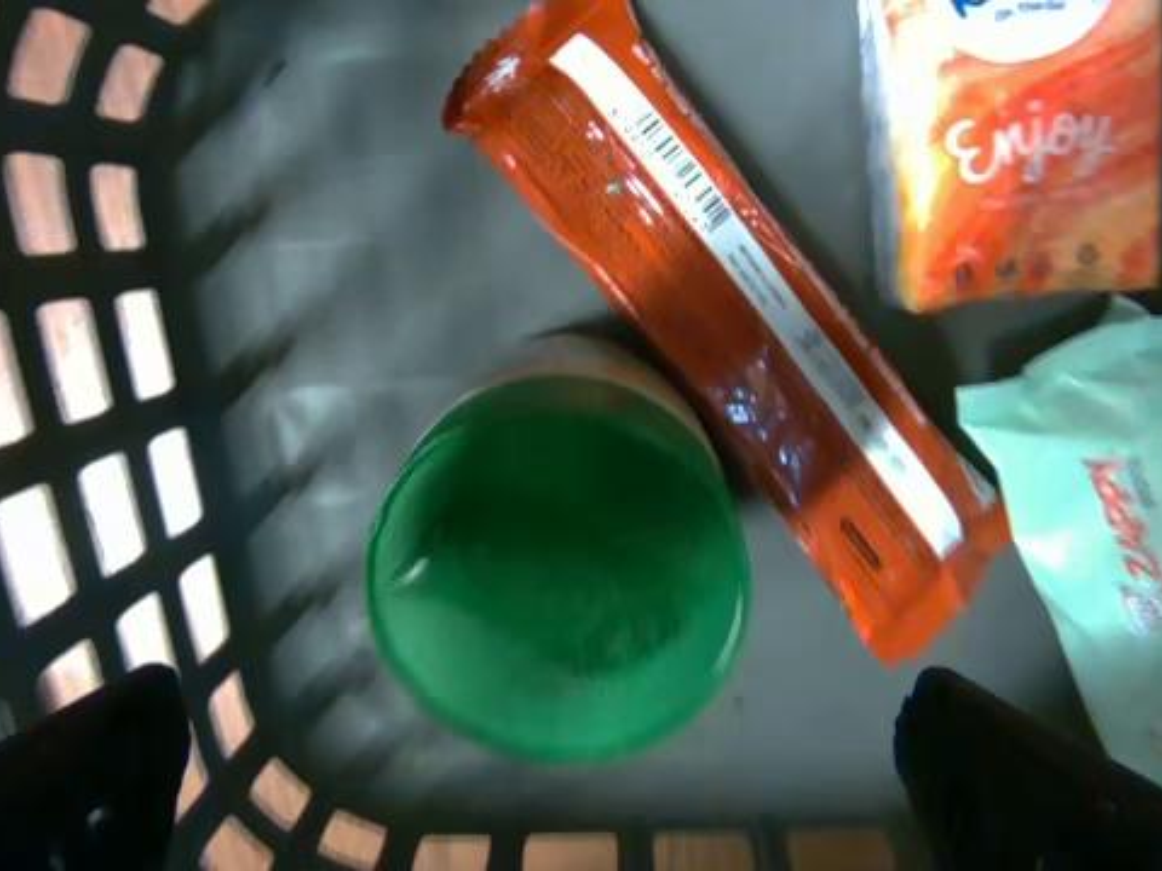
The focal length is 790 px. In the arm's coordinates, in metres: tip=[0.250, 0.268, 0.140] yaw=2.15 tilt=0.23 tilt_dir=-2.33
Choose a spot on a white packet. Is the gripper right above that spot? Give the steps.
White packet: pixel (1158, 569)
Where the gripper would land: (542, 589)
Gap right in the image ≈ 0.141 m
Gap up in the image ≈ -0.016 m (as if seen from straight overhead; perspective puts the point's pixel above the landing spot)
Image right, in the arm's axes = (cos(yaw), sin(yaw)) = (cos(2.15), sin(2.15)) = (-0.547, 0.837)
Image up, in the arm's axes = (-sin(yaw), cos(yaw)) = (-0.837, -0.547)
Move = gap right × image right + gap up × image up = 0.141 × (-0.547, 0.837) + (-0.016) × (-0.837, -0.547) = (-0.064, 0.127) m
Goal = tip + move = (0.250, 0.268) + (-0.064, 0.127) = (0.186, 0.395) m
Distance to move = √((-0.064)² + 0.127²) = 0.142 m
Lined up (within 0.02 m)? 0.142 ≥ 0.02, so no
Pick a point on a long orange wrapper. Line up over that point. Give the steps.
Long orange wrapper: pixel (749, 327)
Where the gripper would land: (542, 589)
Gap right in the image ≈ 0.045 m
Gap up in the image ≈ 0.038 m
Image right, in the arm's axes = (cos(yaw), sin(yaw)) = (cos(2.15), sin(2.15)) = (-0.547, 0.837)
Image up, in the arm's axes = (-sin(yaw), cos(yaw)) = (-0.837, -0.547)
Move = gap right × image right + gap up × image up = 0.045 × (-0.547, 0.837) + 0.038 × (-0.837, -0.547) = (-0.056, 0.017) m
Goal = tip + move = (0.250, 0.268) + (-0.056, 0.017) = (0.194, 0.285) m
Distance to move = √((-0.056)² + 0.017²) = 0.059 m
Lined up before the move (within 0.02 m)? 0.059 ≥ 0.02, so no
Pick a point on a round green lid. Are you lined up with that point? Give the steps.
Round green lid: pixel (560, 569)
Where the gripper would land: (542, 589)
Gap right in the image ≈ 0.004 m
Gap up in the image ≈ 0.004 m
Image right, in the arm's axes = (cos(yaw), sin(yaw)) = (cos(2.15), sin(2.15)) = (-0.547, 0.837)
Image up, in the arm's axes = (-sin(yaw), cos(yaw)) = (-0.837, -0.547)
Move = gap right × image right + gap up × image up = 0.004 × (-0.547, 0.837) + 0.004 × (-0.837, -0.547) = (-0.006, 0.001) m
Goal = tip + move = (0.250, 0.268) + (-0.006, 0.001) = (0.244, 0.269) m
Distance to move = √((-0.006)² + 0.001²) = 0.006 m
Lined up (within 0.02 m)? 0.006 < 0.02, so yes
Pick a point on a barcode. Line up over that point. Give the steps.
Barcode: pixel (664, 148)
Where the gripper would land: (542, 589)
Gap right in the image ≈ 0.024 m
Gap up in the image ≈ 0.077 m
Image right, in the arm's axes = (cos(yaw), sin(yaw)) = (cos(2.15), sin(2.15)) = (-0.547, 0.837)
Image up, in the arm's axes = (-sin(yaw), cos(yaw)) = (-0.837, -0.547)
Move = gap right × image right + gap up × image up = 0.024 × (-0.547, 0.837) + 0.077 × (-0.837, -0.547) = (-0.078, -0.022) m
Goal = tip + move = (0.250, 0.268) + (-0.078, -0.022) = (0.172, 0.246) m
Distance to move = √((-0.078)² + (-0.022)²) = 0.081 m
Lined up before the move (within 0.02 m)? 0.081 ≥ 0.02, so no
